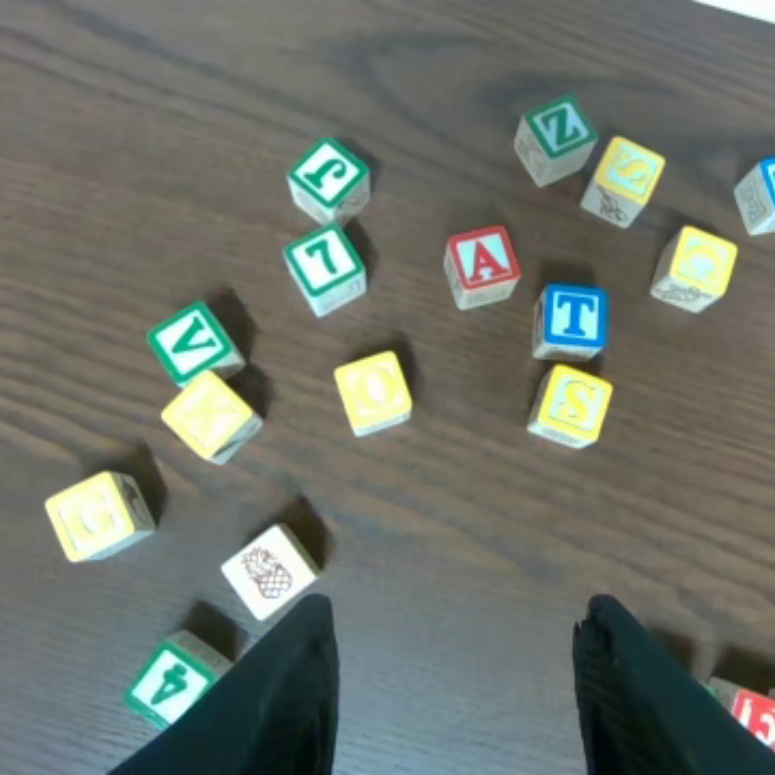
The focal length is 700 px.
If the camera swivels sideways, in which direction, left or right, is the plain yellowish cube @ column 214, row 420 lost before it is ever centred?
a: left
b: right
b
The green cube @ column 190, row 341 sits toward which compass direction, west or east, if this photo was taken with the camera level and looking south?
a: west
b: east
b
